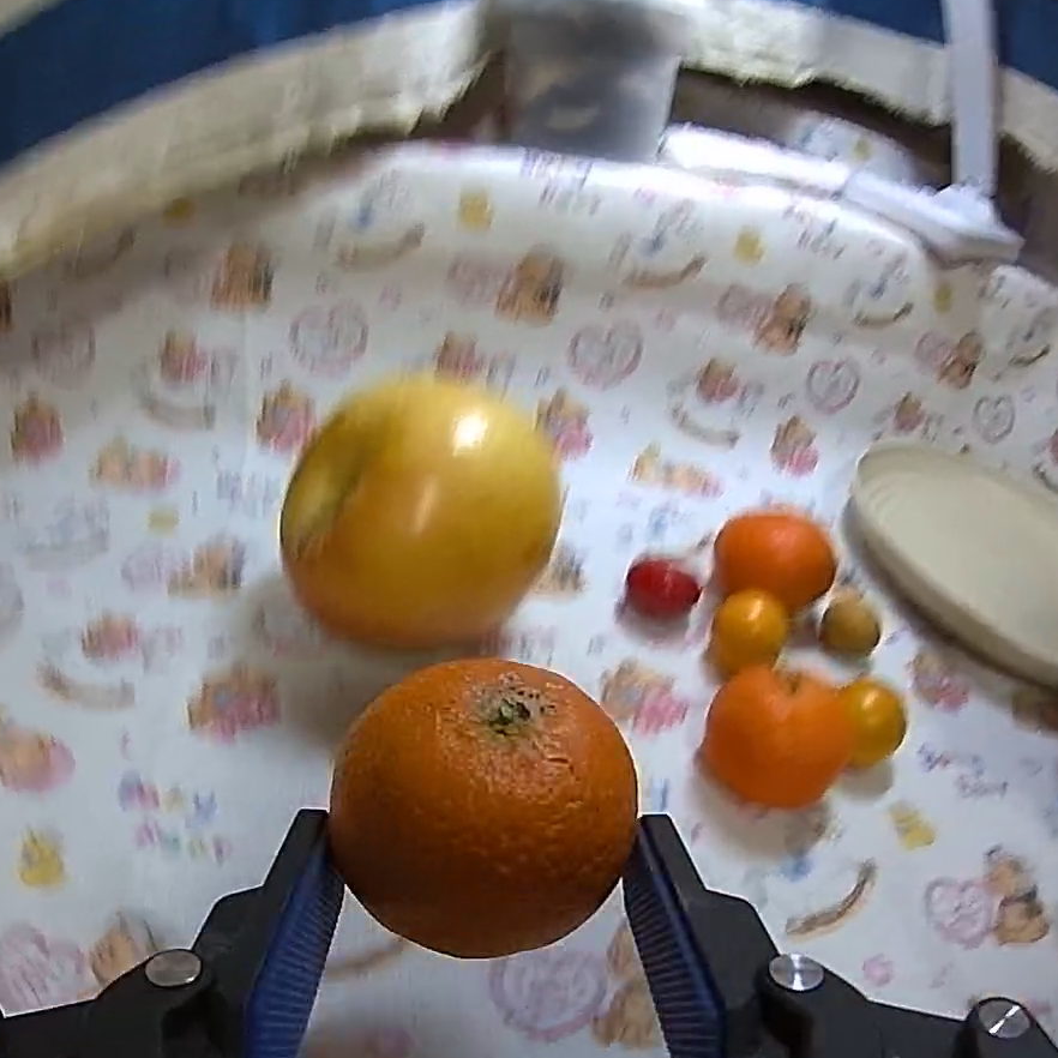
Does the big yellow fruit at (421,511) stretch wider than 0.04 m? Yes or no?
yes
As seen in the photo, which lies farther from the camera: the cream plate at (1009,571) or the large orange at (487,805)?
the cream plate
How far from the red cherry fruit at (661,585) is the cream plate at (1009,571)? Roughly is fine.
around 0.22 m
Which is closest to the camera between the big yellow fruit at (421,511) and the red cherry fruit at (661,585)?
the big yellow fruit
What is the true 3D distance from the large orange at (487,805) to the big yellow fruit at (421,511)? Roughly is fine.
around 0.12 m
